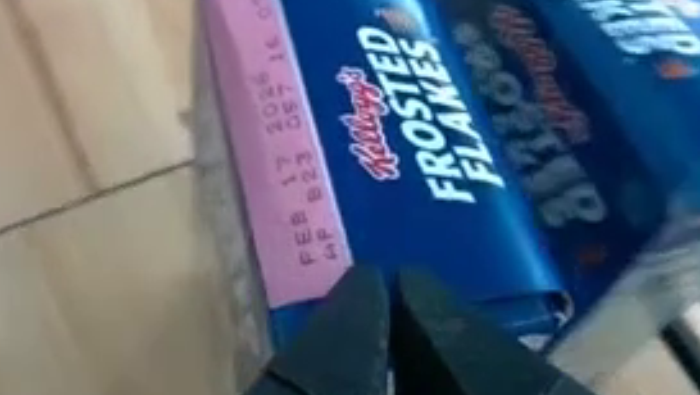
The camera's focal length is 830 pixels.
So which is further, the back blue box located at (637,24) or the spot at (178,288)?
Answer: spot at (178,288)
How much distance lies between the spot at (219,67) and the back blue box located at (637,24), point to point, in cm?
Answer: 6.9
When you look at this photo, can you tell me which of the two, the spot at (642,309) or the spot at (203,52), is positioned farther away from the camera that took it?
Answer: spot at (642,309)
From the camera's point of view, is the spot at (291,165) more than 27 cm away?
Answer: no
What's the distance between the spot at (642,309) and the spot at (291,165), in cm?
Answer: 9.7
depth from camera for the spot at (219,67)
Report lengths in cm.
Answer: 12.8
